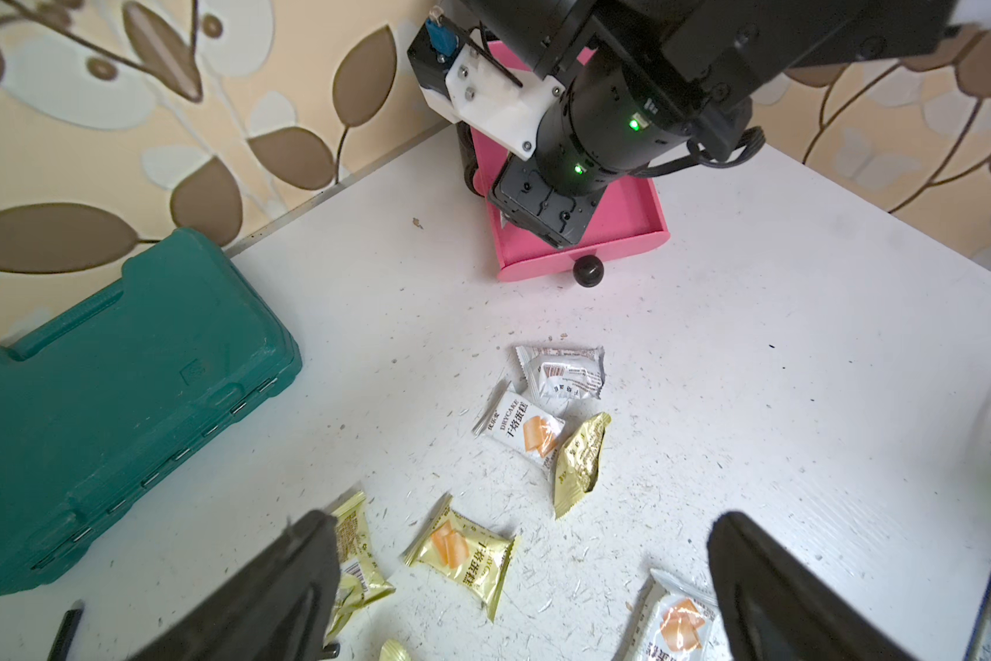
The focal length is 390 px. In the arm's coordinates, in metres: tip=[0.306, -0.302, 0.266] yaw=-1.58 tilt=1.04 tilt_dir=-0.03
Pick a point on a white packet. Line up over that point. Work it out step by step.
White packet: pixel (674, 633)
Going straight down, the gripper lands at: (520, 562)
Error right in the picture: about 0.112 m
Error up in the picture: about -0.043 m
Picture right, in the arm's axes = (cos(yaw), sin(yaw)) = (cos(-1.58), sin(-1.58)) = (-0.009, -1.000)
Picture up, in the arm's axes = (-sin(yaw), cos(yaw)) = (1.000, -0.009)
Move = error right * picture right + error up * picture up = 0.112 * (-0.009, -1.000) + (-0.043) * (1.000, -0.009) = (-0.044, -0.112) m
Goal = tip + move = (0.306, -0.302) + (-0.044, -0.112) = (0.262, -0.414) m
Length of the move = sqrt((-0.044)^2 + (-0.112)^2) = 0.120 m
Lined up before moving (within 0.02 m)? 0.120 >= 0.02, so no
